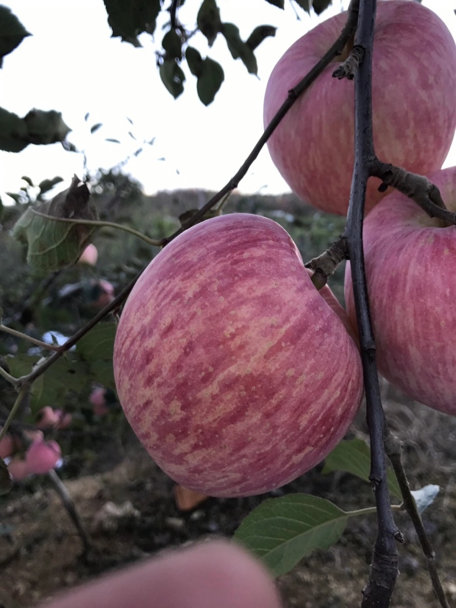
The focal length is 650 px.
Question: How far is the large red apple seen at [235, 359] from me, looking through this camera?
A: 31.5 centimetres
B: 18.2 centimetres
C: 54.5 centimetres
Answer: B

Question: How much distance lies between the large red apple seen at [235, 359] and the green leaf seen at [291, 529], point to point?
A: 14.9 centimetres
B: 9.5 centimetres
Answer: B

Question: How far off is the spot at pixel [277, 301] from the spot at pixel [442, 109]?
A: 45.1 centimetres
B: 11.8 centimetres
C: 23.1 centimetres
D: 88.3 centimetres
Answer: B

